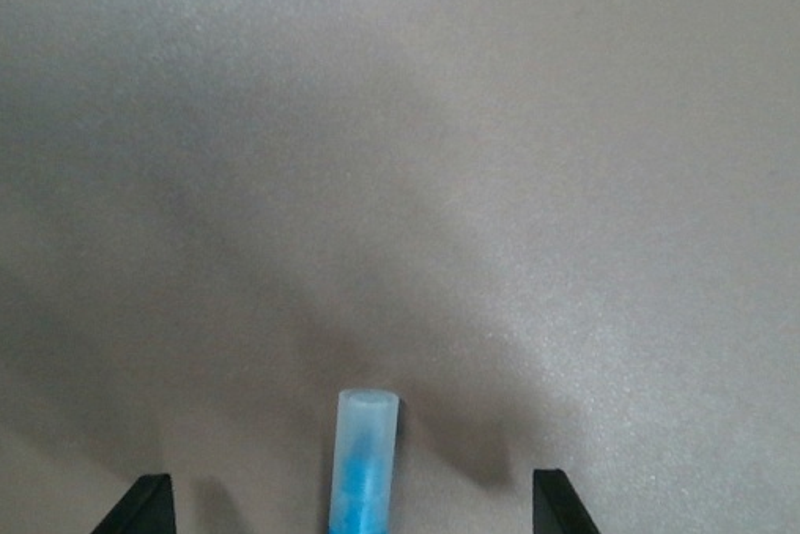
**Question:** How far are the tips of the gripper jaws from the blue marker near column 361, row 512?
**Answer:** The gap is 1.2 centimetres.

